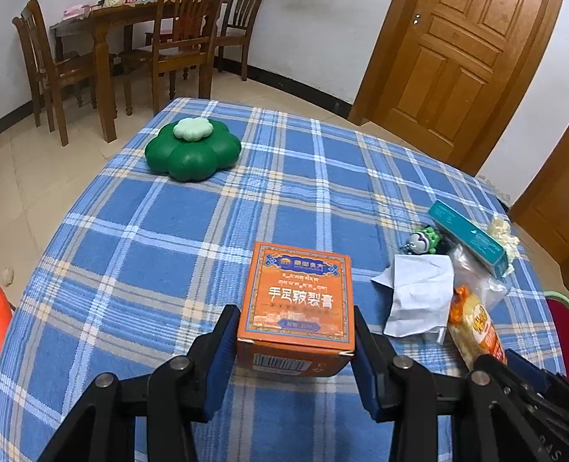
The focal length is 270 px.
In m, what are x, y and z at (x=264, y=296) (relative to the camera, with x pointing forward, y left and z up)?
(0.102, 0.008, -0.025)

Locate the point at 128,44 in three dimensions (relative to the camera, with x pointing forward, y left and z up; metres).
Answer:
(1.696, 1.446, 1.733)

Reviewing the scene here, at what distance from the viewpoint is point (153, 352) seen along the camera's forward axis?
13.5 cm

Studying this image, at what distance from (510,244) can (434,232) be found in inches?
4.42

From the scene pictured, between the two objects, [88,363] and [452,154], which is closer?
[88,363]

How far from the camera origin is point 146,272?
0.168 m

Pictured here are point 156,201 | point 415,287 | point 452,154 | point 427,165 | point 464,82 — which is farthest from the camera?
point 452,154

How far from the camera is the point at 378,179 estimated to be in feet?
0.993

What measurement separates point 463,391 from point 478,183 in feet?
1.524

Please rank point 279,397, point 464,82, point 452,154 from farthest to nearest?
point 452,154, point 464,82, point 279,397

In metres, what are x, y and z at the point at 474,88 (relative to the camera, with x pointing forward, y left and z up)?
(1.283, -1.267, 0.992)

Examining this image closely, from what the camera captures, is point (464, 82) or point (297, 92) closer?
point (464, 82)

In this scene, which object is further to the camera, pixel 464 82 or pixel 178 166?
pixel 464 82

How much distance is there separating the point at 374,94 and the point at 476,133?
798 millimetres

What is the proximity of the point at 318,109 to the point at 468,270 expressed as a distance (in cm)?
191.7

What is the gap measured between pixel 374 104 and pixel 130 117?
170.6cm

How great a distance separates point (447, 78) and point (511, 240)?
1.786m

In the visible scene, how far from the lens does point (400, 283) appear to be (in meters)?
0.172

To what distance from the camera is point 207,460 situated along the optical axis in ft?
0.323

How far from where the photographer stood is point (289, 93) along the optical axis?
198.1cm

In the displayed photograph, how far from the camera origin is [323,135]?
0.346 metres

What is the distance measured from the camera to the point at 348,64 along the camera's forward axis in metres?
1.586

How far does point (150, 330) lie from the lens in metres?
0.143
